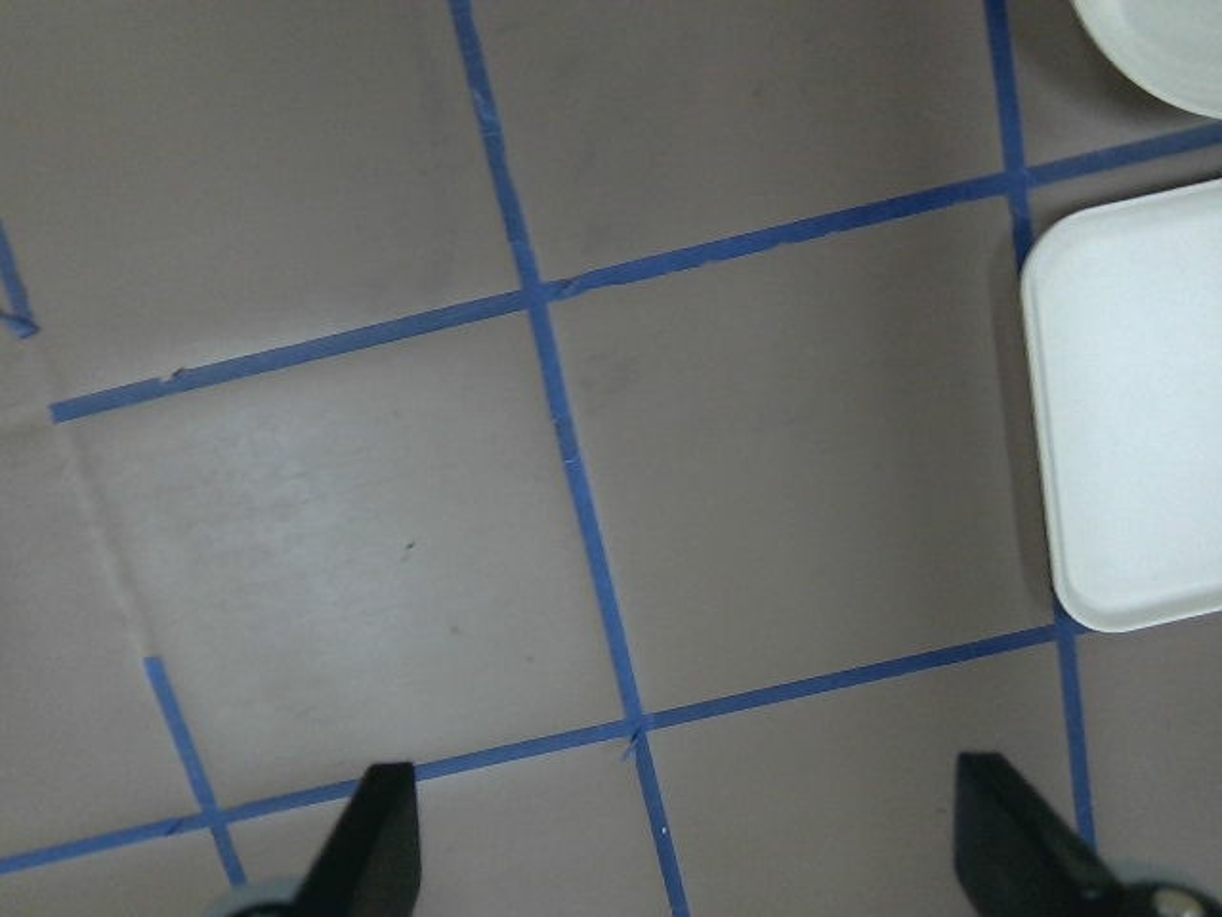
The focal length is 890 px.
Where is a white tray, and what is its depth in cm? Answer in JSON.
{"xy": [1121, 281], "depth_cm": 43.5}
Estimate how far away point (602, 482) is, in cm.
45.8
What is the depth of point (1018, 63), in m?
0.412
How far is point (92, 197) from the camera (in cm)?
42.1
